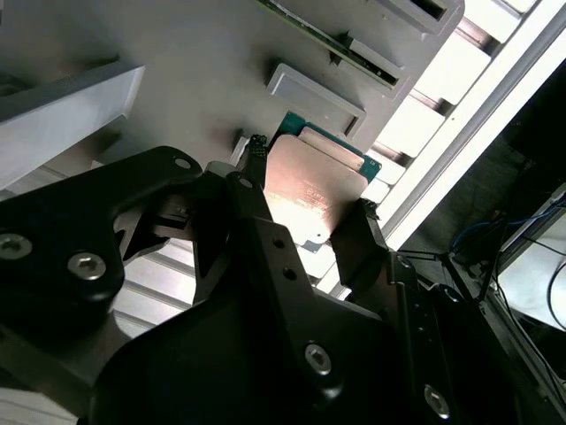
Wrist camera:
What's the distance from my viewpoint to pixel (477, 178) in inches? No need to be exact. 45
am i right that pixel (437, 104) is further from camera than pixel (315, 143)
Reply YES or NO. YES.
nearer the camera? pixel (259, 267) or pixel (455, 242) pixel (259, 267)
